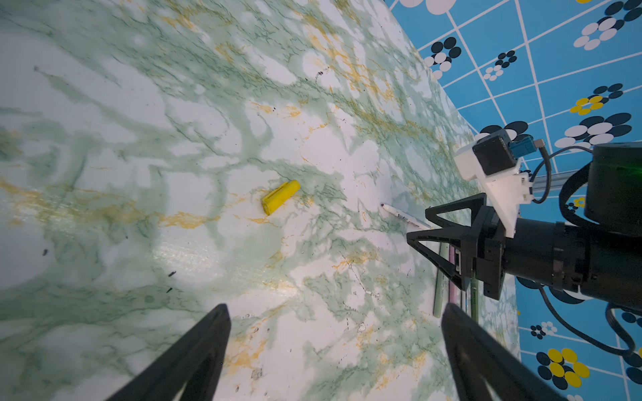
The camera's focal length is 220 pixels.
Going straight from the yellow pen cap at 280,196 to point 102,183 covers 11.8 centimeters.
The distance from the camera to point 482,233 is 23.6 centimeters.
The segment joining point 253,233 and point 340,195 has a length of 11.1 centimeters.
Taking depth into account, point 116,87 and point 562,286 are 38.5 centimeters apart.
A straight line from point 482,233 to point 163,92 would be 31.3 centimeters long.
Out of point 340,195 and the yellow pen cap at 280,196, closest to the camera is the yellow pen cap at 280,196.
